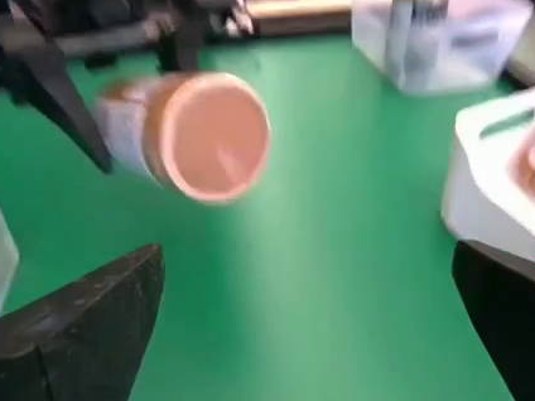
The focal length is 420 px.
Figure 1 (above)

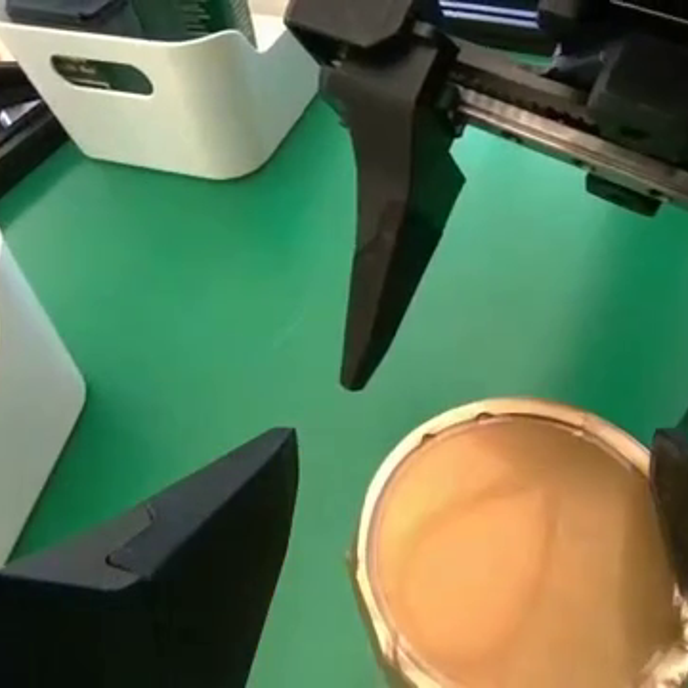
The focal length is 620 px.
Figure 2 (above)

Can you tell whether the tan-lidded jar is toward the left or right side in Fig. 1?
Left.
